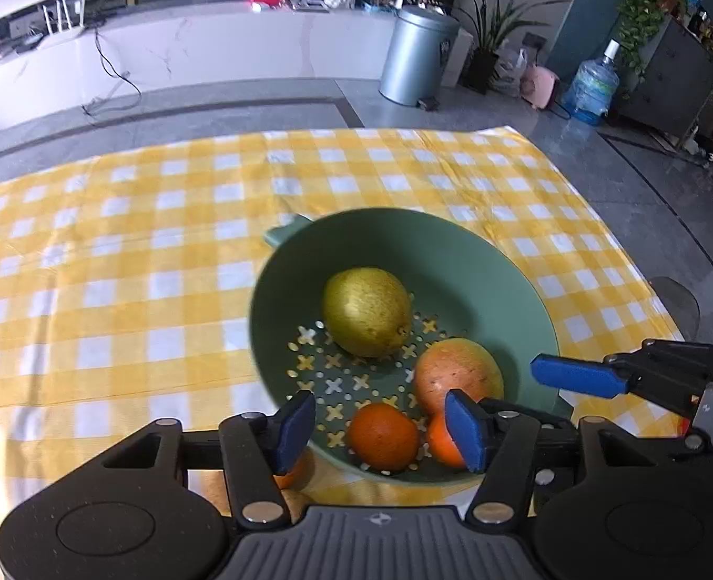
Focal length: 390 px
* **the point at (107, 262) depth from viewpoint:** 0.305 m
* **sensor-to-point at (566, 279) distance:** 0.394 m
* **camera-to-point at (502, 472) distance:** 0.069 m
